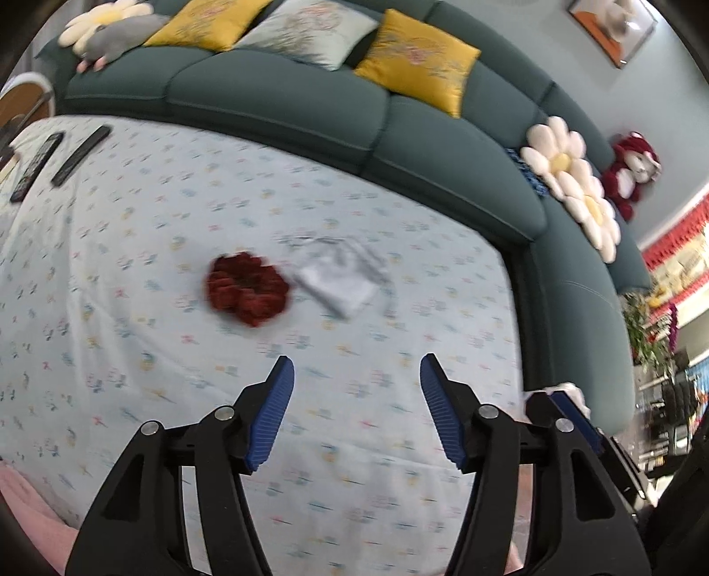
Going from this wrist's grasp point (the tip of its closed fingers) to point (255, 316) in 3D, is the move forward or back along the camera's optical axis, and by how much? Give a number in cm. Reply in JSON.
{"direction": "forward", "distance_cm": 11.4}

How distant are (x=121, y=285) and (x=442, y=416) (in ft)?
1.031

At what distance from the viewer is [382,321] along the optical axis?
316 millimetres

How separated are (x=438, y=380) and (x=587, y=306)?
0.920 meters

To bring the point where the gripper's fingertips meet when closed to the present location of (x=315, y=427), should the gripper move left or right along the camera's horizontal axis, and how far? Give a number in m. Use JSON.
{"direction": "left", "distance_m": 0.038}

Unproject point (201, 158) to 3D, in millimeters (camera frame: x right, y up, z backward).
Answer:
(-229, 193, -326)

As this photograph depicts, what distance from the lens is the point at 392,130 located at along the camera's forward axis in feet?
2.304

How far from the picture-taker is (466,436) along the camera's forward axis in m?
0.068

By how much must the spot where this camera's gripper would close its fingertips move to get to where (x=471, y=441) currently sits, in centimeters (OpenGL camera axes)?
(3.4, -1.0, 6.5)

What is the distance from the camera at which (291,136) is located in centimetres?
67.8

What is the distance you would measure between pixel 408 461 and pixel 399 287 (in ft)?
0.695

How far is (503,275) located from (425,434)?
32.8 centimetres

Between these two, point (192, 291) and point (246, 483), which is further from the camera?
point (192, 291)

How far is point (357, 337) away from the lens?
295mm

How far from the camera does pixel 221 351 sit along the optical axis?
0.767ft

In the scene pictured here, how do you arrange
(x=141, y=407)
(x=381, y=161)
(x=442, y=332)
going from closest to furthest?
(x=141, y=407) → (x=442, y=332) → (x=381, y=161)

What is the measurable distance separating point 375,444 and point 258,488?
125mm

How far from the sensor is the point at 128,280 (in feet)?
0.719

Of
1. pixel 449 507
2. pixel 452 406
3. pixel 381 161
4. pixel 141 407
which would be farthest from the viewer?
pixel 381 161

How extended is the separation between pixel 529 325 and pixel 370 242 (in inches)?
29.59

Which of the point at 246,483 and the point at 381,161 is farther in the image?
the point at 381,161

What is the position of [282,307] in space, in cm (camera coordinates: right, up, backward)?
(-7.2, -1.9, -26.3)

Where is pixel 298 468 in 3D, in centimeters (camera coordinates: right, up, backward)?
(-5.3, -16.7, -20.8)

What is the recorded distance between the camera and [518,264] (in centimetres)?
94.6

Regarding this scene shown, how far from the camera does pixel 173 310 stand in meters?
0.230

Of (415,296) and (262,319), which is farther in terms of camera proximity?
(415,296)

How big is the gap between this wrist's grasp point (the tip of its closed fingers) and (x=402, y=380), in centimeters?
18.0
